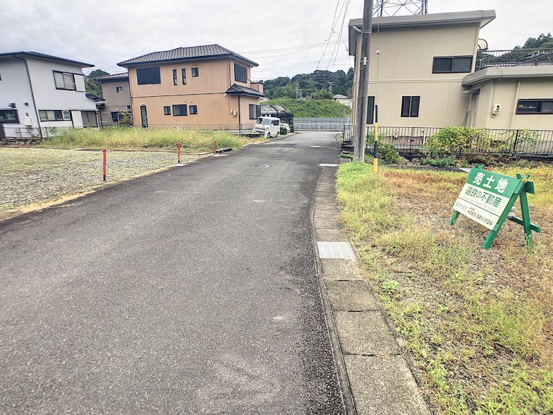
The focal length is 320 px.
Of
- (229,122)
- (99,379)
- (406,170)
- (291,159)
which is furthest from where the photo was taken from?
(229,122)

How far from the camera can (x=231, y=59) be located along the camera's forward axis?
83.0ft

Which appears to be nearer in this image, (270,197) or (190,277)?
(190,277)

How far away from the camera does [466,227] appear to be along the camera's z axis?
5.27 m

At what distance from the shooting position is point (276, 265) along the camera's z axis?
4.11 meters

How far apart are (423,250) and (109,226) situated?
506cm

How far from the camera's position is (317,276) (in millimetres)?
3818

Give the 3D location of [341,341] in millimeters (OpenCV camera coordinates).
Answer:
(549, 1123, 2652)

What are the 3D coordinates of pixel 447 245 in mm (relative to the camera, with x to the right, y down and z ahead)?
(2404, 539, 4438)

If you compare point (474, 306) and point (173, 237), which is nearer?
point (474, 306)

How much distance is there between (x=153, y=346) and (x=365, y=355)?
1.71 metres

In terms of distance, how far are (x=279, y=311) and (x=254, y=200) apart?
439 centimetres

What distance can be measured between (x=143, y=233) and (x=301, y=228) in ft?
8.71

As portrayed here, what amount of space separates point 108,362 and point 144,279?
1.37 meters

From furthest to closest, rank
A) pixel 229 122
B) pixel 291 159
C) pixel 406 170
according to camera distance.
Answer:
pixel 229 122, pixel 291 159, pixel 406 170

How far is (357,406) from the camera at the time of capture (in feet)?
6.71

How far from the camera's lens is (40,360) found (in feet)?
7.95

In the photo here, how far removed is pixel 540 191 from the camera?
295 inches

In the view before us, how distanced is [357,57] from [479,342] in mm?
16708

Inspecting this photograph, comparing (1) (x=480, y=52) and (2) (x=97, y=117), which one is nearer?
(1) (x=480, y=52)

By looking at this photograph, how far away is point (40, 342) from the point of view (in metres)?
2.62

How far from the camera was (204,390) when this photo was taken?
7.11ft

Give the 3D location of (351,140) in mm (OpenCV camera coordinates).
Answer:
(4281, -3847, 18031)
